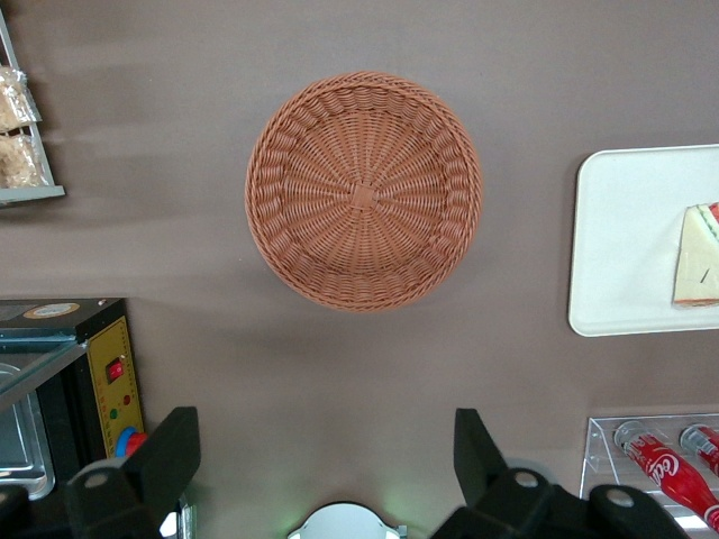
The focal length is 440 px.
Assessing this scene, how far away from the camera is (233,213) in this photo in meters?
0.59

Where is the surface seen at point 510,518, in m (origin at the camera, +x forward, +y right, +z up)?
(0.089, 0.030, -0.050)

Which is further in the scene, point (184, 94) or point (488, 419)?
point (488, 419)

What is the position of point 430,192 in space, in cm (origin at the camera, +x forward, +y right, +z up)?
(57.7, 9.0, 11.0)

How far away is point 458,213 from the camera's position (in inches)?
22.00

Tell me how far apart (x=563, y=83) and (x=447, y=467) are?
0.59m

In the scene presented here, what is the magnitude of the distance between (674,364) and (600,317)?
150 millimetres

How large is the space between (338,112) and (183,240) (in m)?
0.27

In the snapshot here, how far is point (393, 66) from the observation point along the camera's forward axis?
551 millimetres

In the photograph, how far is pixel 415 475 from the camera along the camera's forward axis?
27.79 inches

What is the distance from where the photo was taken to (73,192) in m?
0.58

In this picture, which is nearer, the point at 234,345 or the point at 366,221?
the point at 366,221

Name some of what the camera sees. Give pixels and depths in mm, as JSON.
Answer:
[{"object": "basket", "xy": [364, 188], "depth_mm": 572}]

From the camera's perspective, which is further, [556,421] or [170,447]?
[556,421]

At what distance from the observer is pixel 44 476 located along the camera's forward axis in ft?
1.86

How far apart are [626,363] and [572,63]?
0.44 metres

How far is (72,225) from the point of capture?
59.5cm

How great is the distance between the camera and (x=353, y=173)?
0.57 metres
